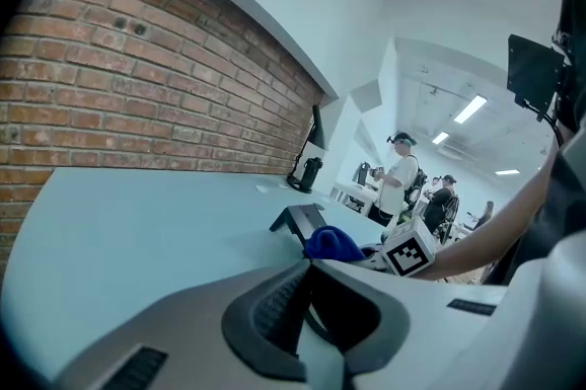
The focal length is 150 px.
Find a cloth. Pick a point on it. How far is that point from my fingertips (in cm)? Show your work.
Where the fingertips would meet: pixel (322, 251), depth ≈ 11.0 cm
Cloth: pixel (328, 241), depth ≈ 31.4 cm
Forward = object depth − fingertip depth = 31.4 − 11.0 = 20.4 cm
Right of the fingertips ≈ 2.8 cm
Down from the fingertips ≈ 7.6 cm
Straight-line distance = √(forward² + right² + down²) = √(20.4² + 2.8² + 7.6²) = 21.9 cm
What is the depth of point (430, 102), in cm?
302.4
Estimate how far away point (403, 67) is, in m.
2.344
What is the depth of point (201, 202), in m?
0.401
